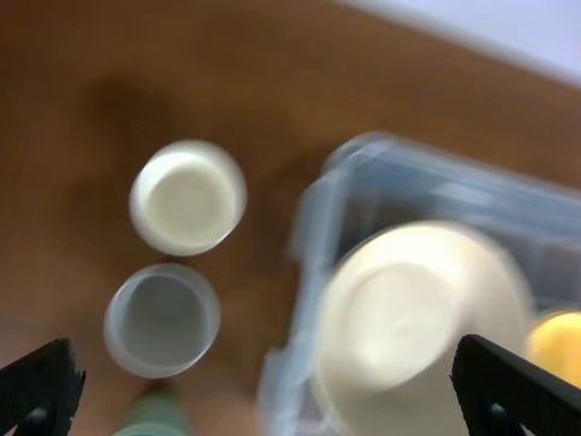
Q1. In the camera view, is neither 'the gripper is left of the cup' nor 'the cup is right of the gripper' false?
A1. No.

Q2. Sliding the cup straight sideways out of the frame, which way is the shorter trip, right or left?
A2. Left.

